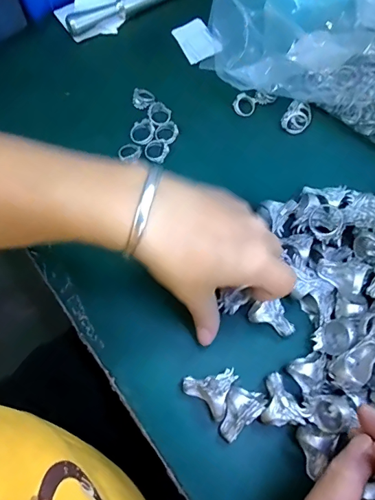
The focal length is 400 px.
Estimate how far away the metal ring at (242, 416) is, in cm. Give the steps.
Endpoints: (244, 389), (229, 443)
Real span: about 4.1 cm
Span in the image = sqrt((244 - 229)^2 + (443 - 389)^2) = 56 px
Distance = focal length * real span / span in the image = 400 * 4.1 / 56 = 29.3 cm
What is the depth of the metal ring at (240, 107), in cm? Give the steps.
Endpoints: (234, 100), (254, 111)
Real span: about 2.3 cm
Span in the image = sqrt((254 - 234)^2 + (111 - 100)^2) = 23 px
Distance = focal length * real span / span in the image = 400 * 2.3 / 23 = 40.0 cm
